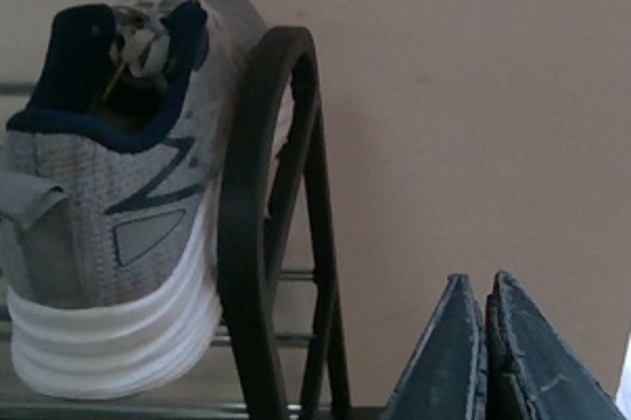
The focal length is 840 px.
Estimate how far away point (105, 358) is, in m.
0.30
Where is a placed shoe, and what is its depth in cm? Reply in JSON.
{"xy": [103, 191], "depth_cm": 28.3}
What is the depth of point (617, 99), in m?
0.53
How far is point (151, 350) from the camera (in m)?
0.30
